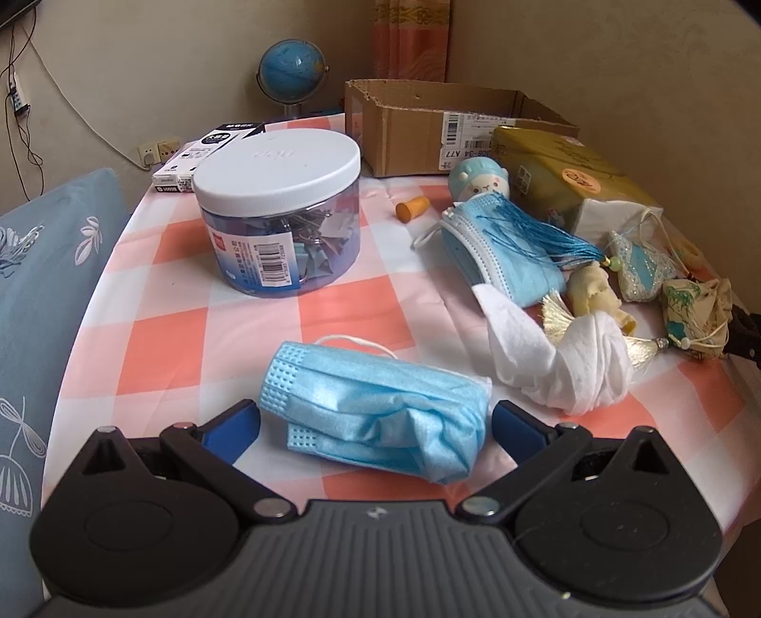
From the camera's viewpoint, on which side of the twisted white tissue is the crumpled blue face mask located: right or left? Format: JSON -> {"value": "left"}
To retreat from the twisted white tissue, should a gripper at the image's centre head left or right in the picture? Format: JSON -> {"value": "left"}
